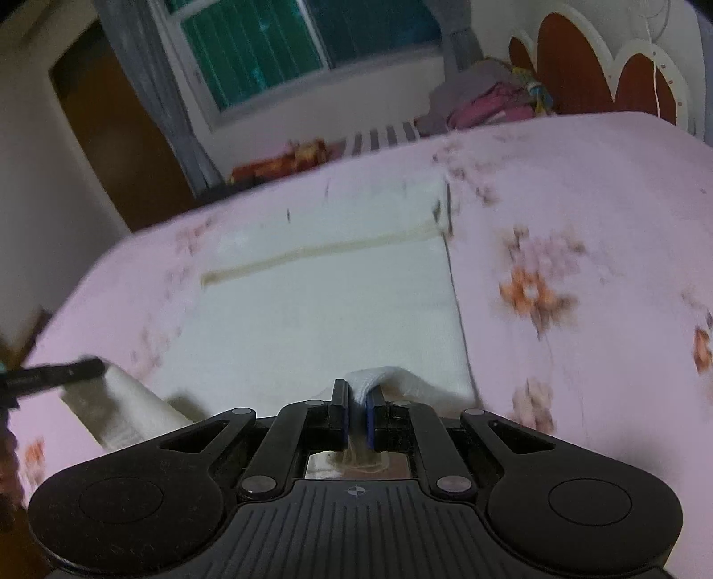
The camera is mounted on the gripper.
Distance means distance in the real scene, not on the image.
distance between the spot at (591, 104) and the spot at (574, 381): 131.9 centimetres
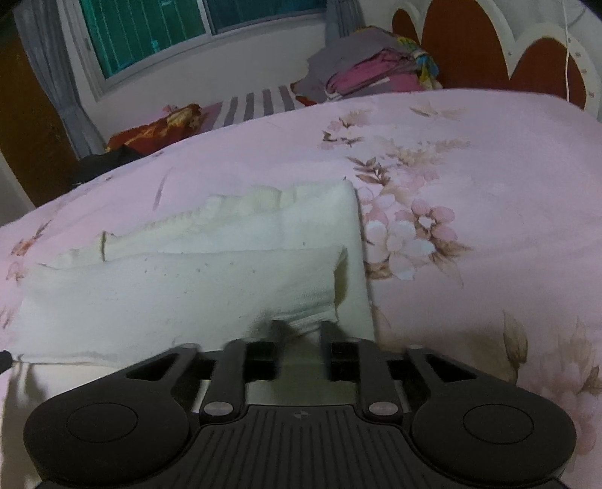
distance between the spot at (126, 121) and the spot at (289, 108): 118.9 centimetres
